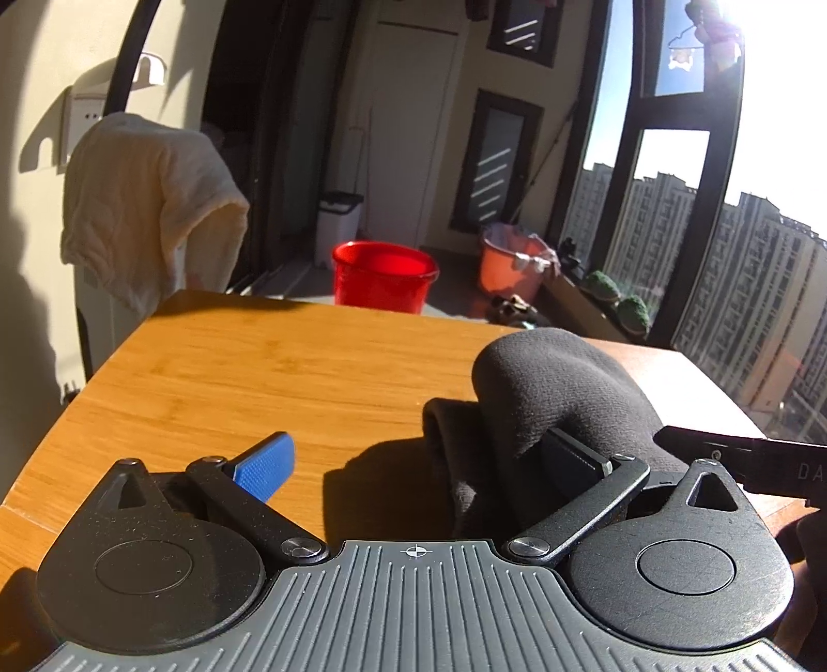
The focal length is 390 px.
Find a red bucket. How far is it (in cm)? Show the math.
Pixel: (383, 276)
Opposite edges: (335, 270), (432, 282)
Size in pixels = √((432 - 335)² + (282 - 270)²) = 98 px
True size ≈ 30.1 cm
Distance = focal length · true size / size in pixels = 390 · 30.1 / 98 = 119.8 cm
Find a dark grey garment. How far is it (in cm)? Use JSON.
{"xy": [538, 381], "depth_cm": 15.2}
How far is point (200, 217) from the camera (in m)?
0.28
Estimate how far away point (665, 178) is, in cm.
137.3
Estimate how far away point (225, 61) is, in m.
1.17
